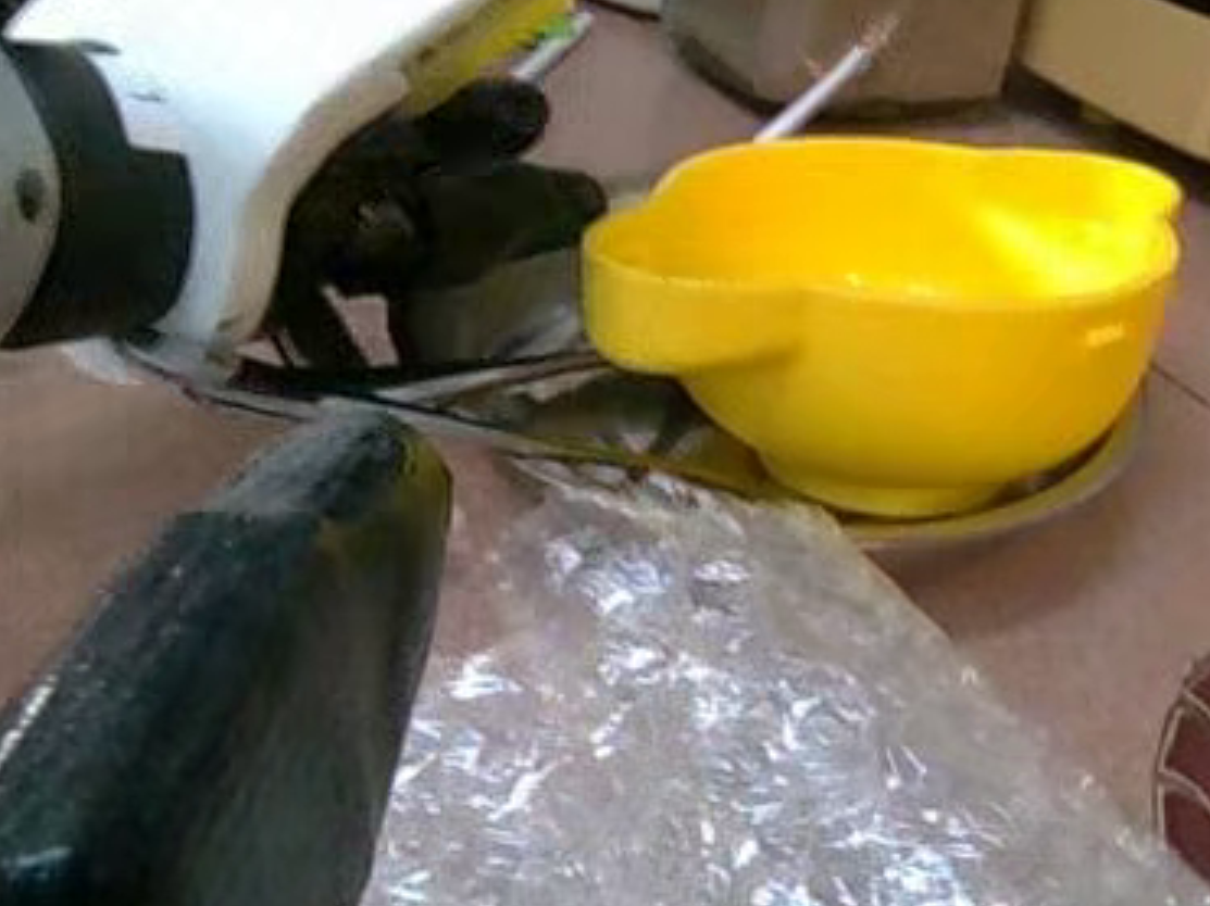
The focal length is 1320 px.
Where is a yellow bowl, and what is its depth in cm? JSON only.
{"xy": [888, 321], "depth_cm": 22.3}
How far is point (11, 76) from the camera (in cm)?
17.7
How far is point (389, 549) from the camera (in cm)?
8.7
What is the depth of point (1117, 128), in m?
0.492
